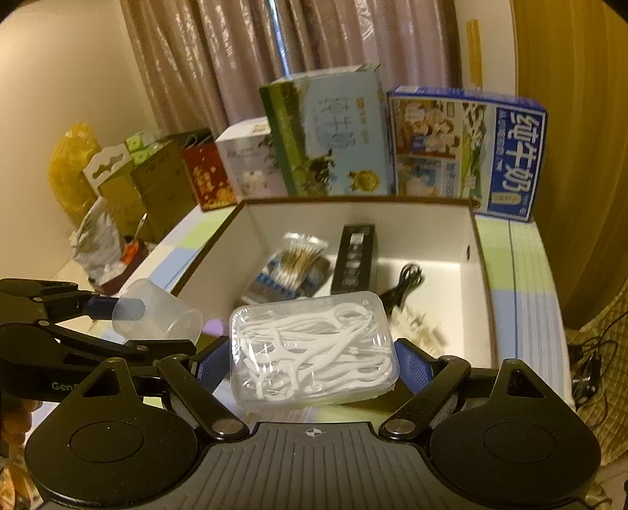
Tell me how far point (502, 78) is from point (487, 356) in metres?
0.60

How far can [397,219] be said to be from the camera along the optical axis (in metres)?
0.39

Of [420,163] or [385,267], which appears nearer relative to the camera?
[385,267]

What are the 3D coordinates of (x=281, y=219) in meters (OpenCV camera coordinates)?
(-0.050, -0.081, 0.452)

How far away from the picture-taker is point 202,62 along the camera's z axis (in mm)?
1198

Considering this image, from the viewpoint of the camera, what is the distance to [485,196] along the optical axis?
18.04 inches

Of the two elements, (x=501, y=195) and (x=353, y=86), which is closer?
(x=353, y=86)

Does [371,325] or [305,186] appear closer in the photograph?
[371,325]

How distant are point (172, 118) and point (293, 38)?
1021 mm

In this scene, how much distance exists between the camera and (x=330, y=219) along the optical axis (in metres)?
0.43

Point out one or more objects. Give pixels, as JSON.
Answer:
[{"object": "black cable", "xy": [406, 285]}]

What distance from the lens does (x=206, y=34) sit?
109.1cm

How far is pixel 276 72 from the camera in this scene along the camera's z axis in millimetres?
1176

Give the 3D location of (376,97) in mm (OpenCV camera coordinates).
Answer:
(97, -268, 389)

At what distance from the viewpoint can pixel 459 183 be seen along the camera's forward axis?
0.47 meters

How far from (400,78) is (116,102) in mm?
1690

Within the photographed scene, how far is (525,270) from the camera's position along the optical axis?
0.37 m

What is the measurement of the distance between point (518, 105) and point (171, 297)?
1.722 feet
